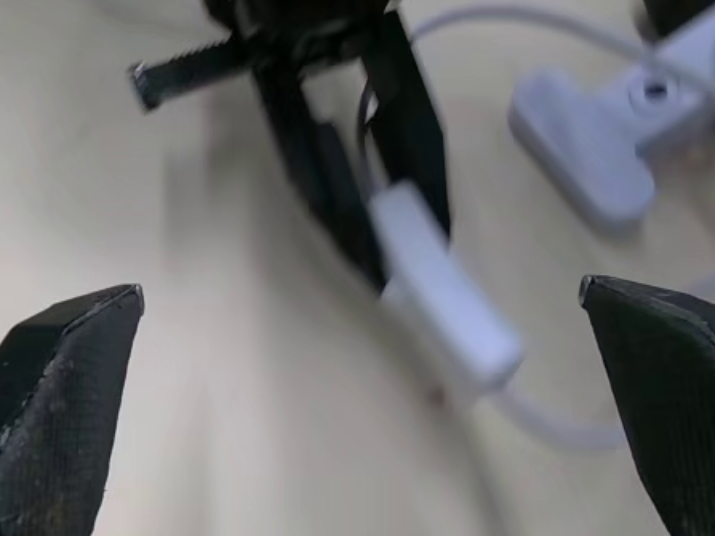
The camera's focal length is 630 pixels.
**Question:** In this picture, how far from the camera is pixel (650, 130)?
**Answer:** 25.5cm

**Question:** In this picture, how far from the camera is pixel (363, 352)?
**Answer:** 20.7cm

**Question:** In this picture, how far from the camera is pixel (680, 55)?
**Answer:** 25.0cm

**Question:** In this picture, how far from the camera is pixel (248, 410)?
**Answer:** 19.0cm

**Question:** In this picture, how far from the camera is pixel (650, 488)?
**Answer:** 8.7cm

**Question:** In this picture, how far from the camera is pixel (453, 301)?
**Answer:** 15.2cm

